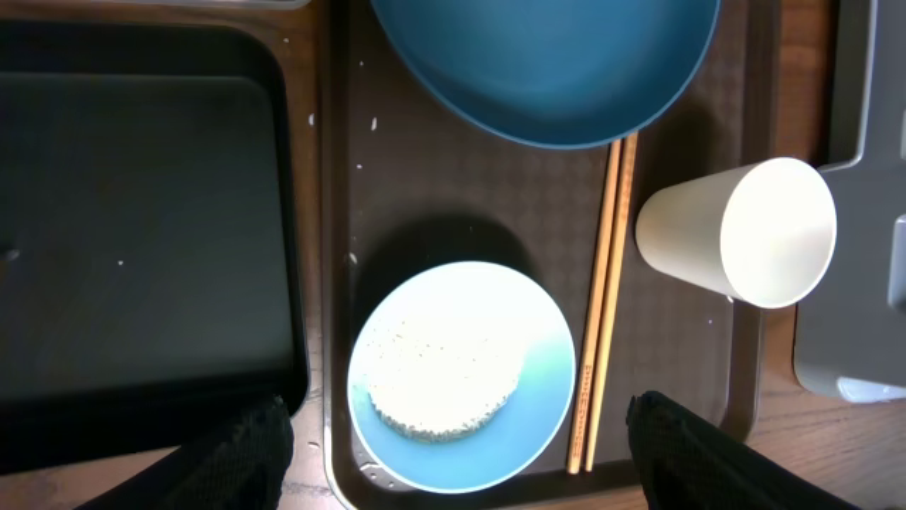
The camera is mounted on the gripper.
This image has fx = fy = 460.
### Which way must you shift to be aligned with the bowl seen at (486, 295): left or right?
Right, I think.

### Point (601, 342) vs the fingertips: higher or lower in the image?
Point (601, 342) is higher in the image.

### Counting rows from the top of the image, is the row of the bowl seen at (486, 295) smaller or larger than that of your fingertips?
The row number is smaller for the bowl seen at (486, 295).

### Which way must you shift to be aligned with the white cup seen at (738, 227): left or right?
Right, I think.

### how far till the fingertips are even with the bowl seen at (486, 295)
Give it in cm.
Roughly 16 centimetres.

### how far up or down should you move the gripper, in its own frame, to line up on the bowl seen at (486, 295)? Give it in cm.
It's 7 centimetres down.

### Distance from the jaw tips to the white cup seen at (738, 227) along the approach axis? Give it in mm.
Approx. 138 millimetres.

